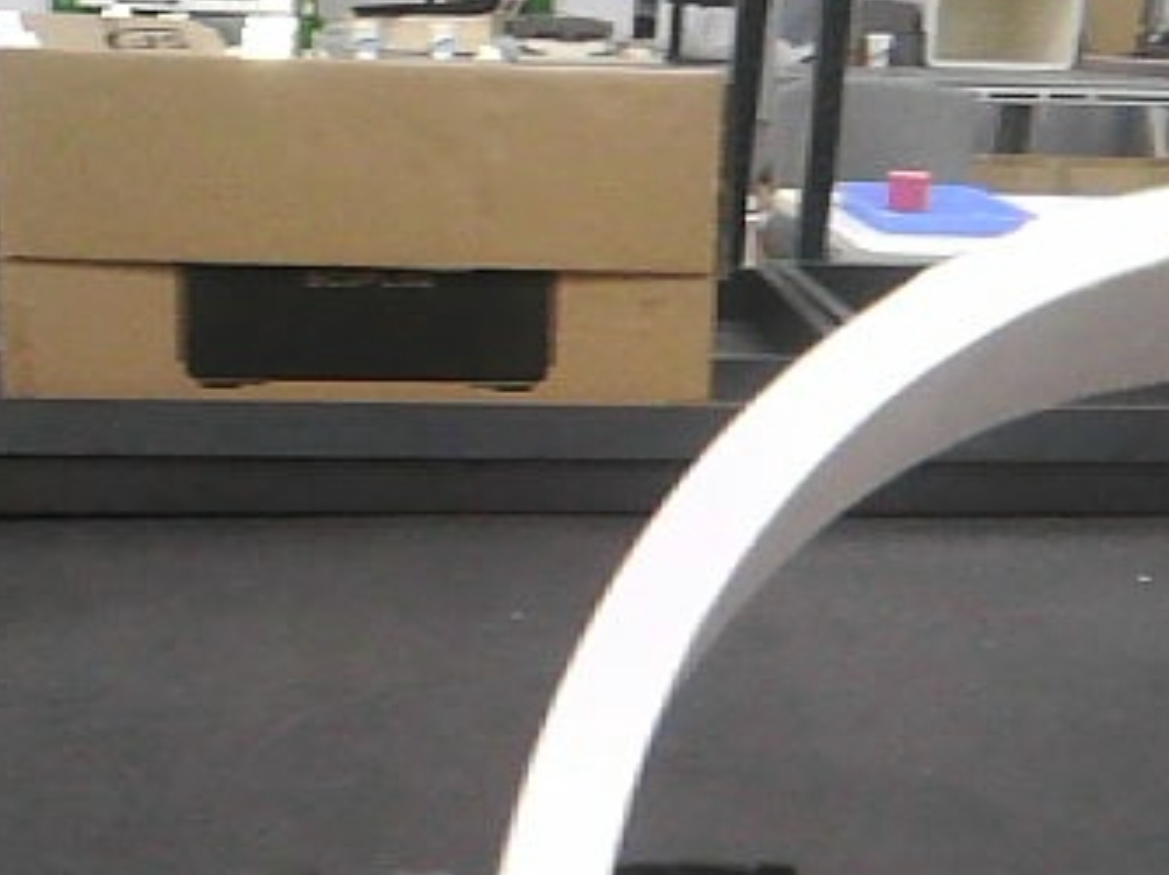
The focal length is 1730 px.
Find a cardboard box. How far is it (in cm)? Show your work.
Position in the image: (341, 190)
Opposite edges: (352, 395), (357, 59)
Span in the image = √((357 − 352)² + (395 − 59)²) = 336 px
Physical span ≈ 21.6 cm
Depth = focal length × physical span ÷ span in the image = 1730 × 21.6 ÷ 336 = 111.2 cm
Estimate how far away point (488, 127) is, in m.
1.113
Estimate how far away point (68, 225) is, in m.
1.107
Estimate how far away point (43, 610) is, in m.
0.995
